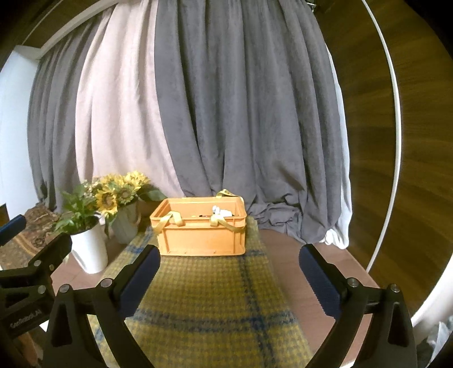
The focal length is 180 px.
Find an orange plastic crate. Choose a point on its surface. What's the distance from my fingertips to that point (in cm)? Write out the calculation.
Where the fingertips would meet: at (230, 242), depth ≈ 12.9 cm
Orange plastic crate: at (199, 230), depth ≈ 50.6 cm
Forward = object depth - fingertip depth = 50.6 - 12.9 = 37.7 cm
Right of the fingertips ≈ -8.8 cm
Down from the fingertips ≈ 6.9 cm
Distance = √(forward² + right² + down²) = √(37.7² + (-8.8)² + 6.9²) = 39.3 cm
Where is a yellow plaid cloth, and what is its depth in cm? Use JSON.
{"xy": [209, 297], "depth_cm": 37.2}
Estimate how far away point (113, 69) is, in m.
0.488
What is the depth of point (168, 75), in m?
0.532
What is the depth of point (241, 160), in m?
0.631
